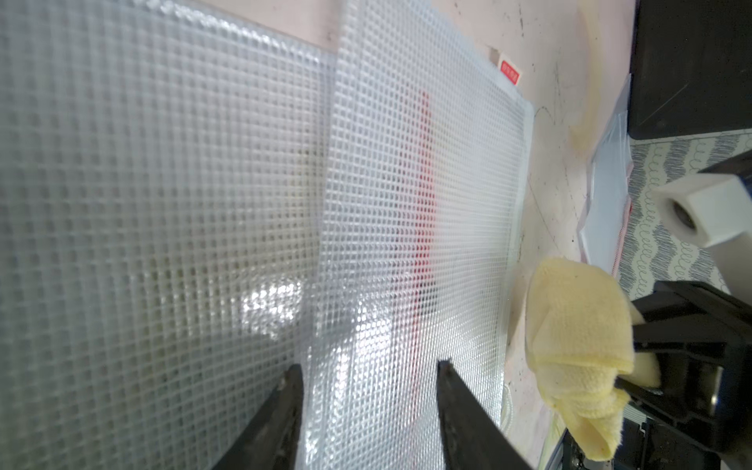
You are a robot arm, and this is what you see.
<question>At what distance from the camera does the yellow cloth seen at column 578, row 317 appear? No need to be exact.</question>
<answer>about 147 millimetres</answer>
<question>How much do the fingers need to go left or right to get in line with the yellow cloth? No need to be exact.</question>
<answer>116 millimetres to the right</answer>
